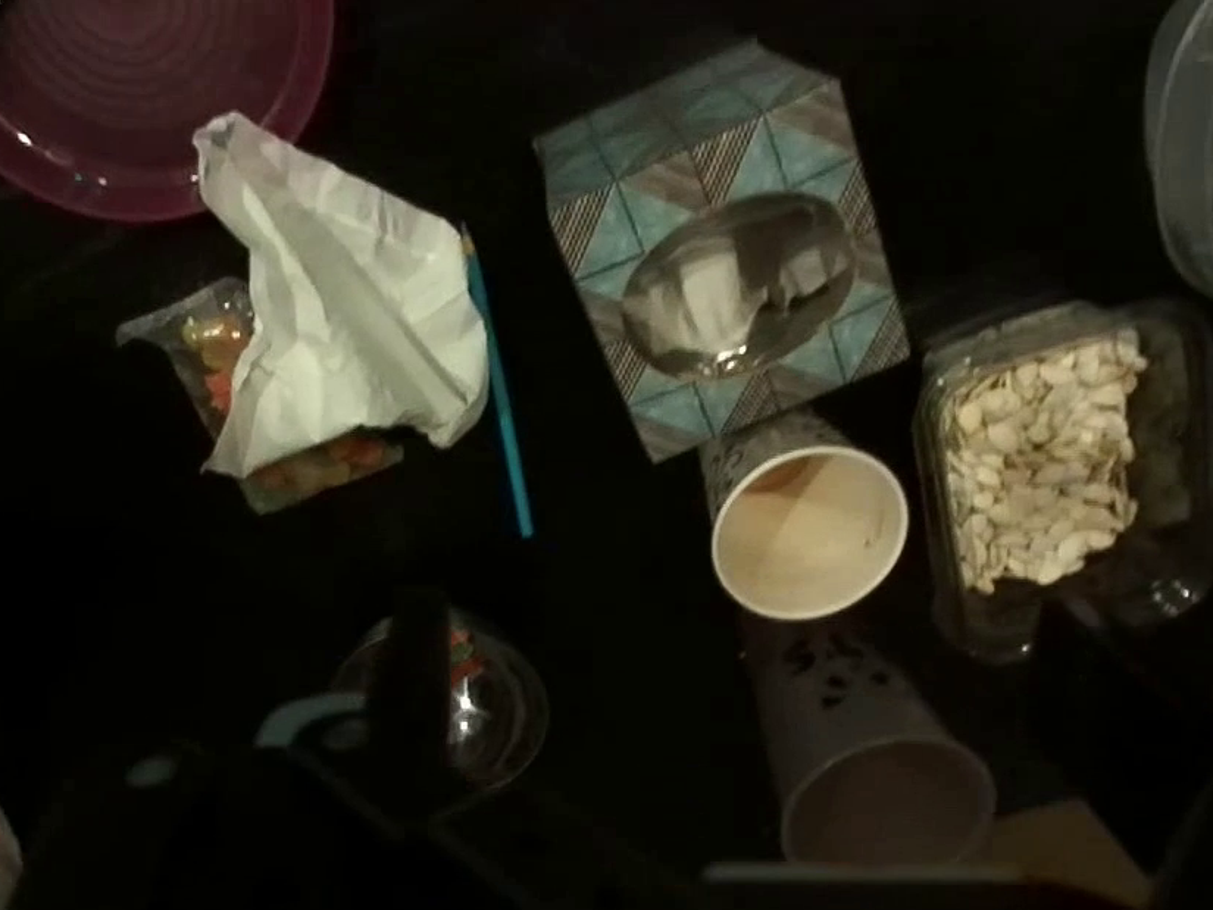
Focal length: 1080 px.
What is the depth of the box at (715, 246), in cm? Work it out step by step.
True size ≈ 11.0 cm
Edges: (584, 302), (865, 184)
Size in the image = √((865 − 584)² + (302 − 184)²) = 305 px
Distance = focal length × true size / size in the image = 1080 × 11.0 / 305 = 39.0 cm
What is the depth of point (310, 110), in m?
0.47
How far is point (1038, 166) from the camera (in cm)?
51.9
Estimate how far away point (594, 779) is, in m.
0.70
